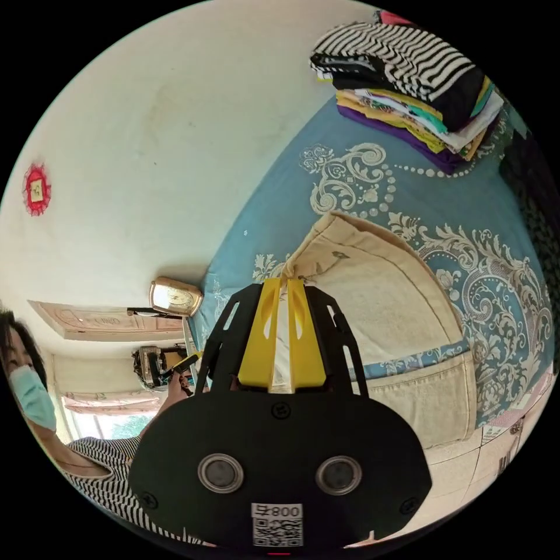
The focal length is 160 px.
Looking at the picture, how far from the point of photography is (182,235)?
660mm

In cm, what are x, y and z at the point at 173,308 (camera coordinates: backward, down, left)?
(-101.4, 16.4, 78.3)

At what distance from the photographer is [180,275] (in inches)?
34.40

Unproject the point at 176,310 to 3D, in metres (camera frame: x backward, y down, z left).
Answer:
(-1.041, 0.185, 0.778)

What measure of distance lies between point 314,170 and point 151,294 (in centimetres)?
106.2

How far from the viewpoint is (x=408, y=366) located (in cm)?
21.5

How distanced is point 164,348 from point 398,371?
269.0cm

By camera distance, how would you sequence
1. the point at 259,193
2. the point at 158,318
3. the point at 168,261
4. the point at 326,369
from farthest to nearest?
1. the point at 158,318
2. the point at 168,261
3. the point at 259,193
4. the point at 326,369

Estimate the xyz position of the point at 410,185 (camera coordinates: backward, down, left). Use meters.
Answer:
(-0.215, -0.188, -0.241)

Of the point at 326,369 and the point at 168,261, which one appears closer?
the point at 326,369

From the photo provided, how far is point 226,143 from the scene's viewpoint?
400mm

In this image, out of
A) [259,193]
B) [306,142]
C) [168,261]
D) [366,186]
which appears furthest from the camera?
[168,261]

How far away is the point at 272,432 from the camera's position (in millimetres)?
38

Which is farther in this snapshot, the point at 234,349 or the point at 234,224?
the point at 234,224

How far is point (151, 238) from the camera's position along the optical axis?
588 millimetres

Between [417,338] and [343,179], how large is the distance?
0.361 meters

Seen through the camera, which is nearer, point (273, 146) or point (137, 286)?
point (273, 146)

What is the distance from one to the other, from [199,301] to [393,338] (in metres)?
1.035

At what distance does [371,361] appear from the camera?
0.265 meters

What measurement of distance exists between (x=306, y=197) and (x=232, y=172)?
1.069 feet

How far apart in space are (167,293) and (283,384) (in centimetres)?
88.6

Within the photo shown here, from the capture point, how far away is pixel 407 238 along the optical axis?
0.230 m

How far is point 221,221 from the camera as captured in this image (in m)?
0.681
